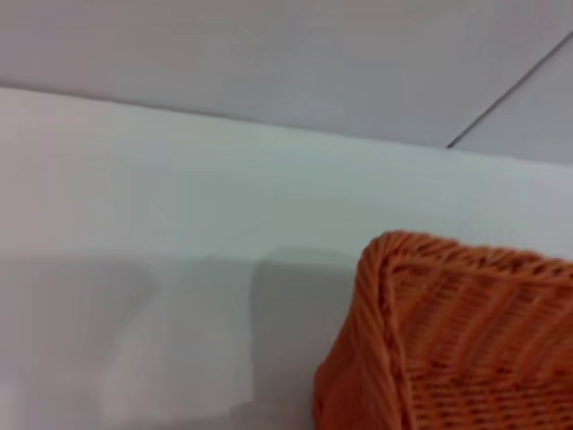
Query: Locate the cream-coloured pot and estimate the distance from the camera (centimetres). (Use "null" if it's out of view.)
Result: null
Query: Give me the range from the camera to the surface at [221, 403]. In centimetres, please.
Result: ~25.9 centimeters
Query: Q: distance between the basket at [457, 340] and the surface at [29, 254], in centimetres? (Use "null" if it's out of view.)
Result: ~22.3 centimeters
